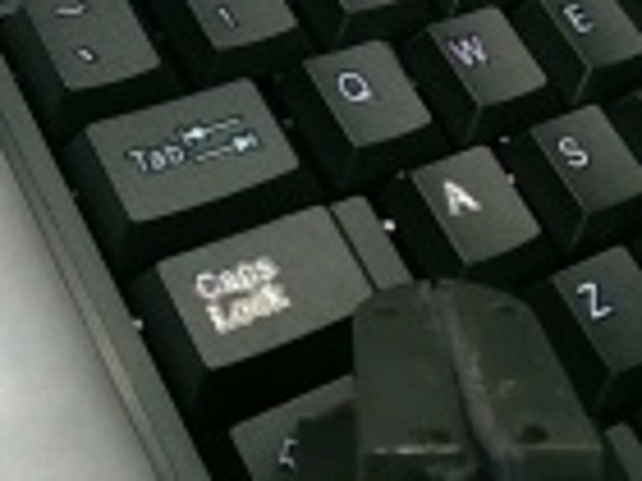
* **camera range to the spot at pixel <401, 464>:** 0.071 metres
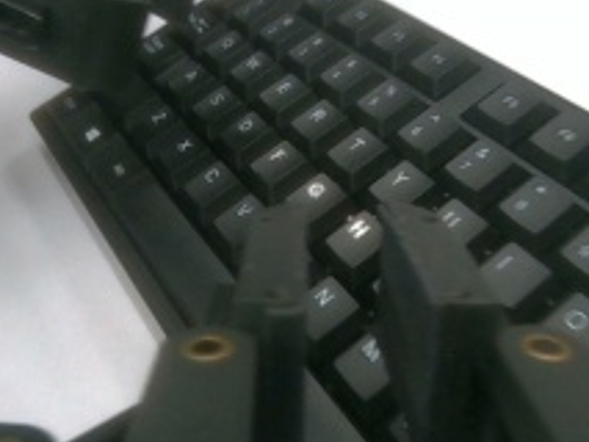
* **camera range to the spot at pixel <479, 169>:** 0.159 metres
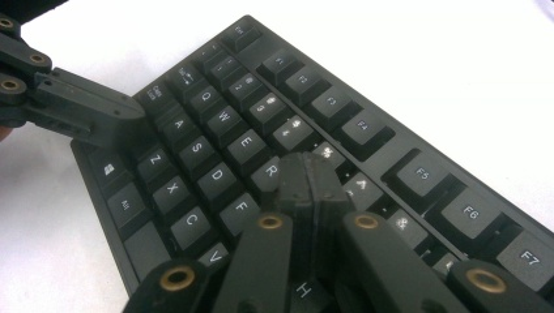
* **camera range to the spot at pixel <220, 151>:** 0.129 metres
